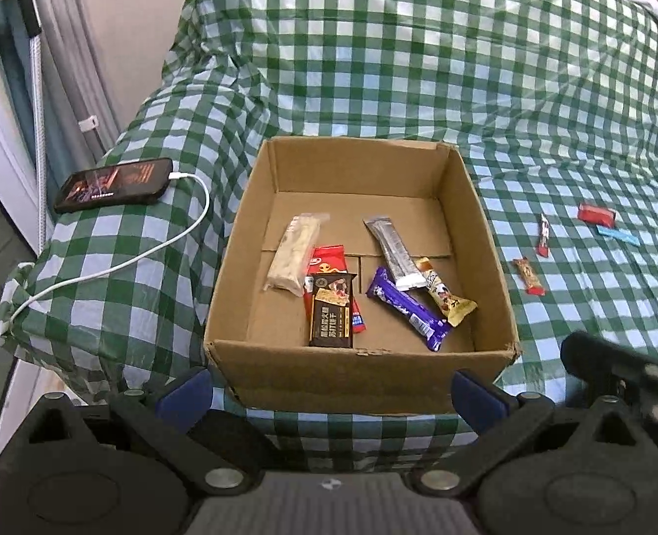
Would the green checked cloth at (419, 66) be farther from the viewpoint than pixel (313, 307)? yep
Estimate the distance between the camera and the dark brown pack at (331, 310). Use a full sentence. Seen from the camera, the dark brown pack at (331, 310) lies at a depth of 16.0 in.
nearer the camera? the red pack at (331, 262) or the cardboard box at (360, 377)
Use a full sentence. Between the red pack at (331, 262) and the cardboard box at (360, 377), the one closer to the camera is the cardboard box.
